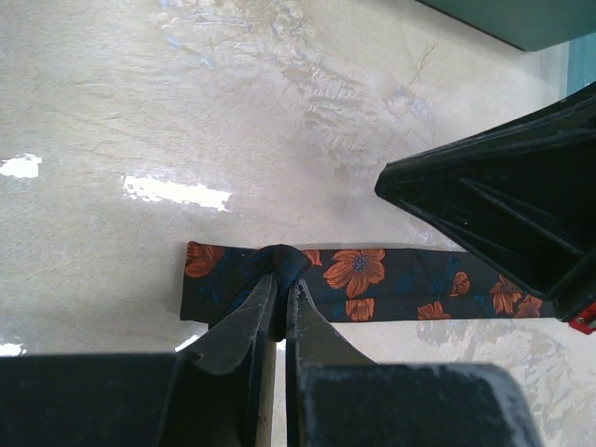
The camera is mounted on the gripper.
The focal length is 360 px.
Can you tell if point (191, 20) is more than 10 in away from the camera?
no
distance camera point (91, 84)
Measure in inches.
6.1
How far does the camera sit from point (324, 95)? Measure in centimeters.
22.0
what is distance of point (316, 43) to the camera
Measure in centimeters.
21.7
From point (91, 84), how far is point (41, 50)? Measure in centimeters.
2.0
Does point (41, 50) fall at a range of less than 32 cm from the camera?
yes
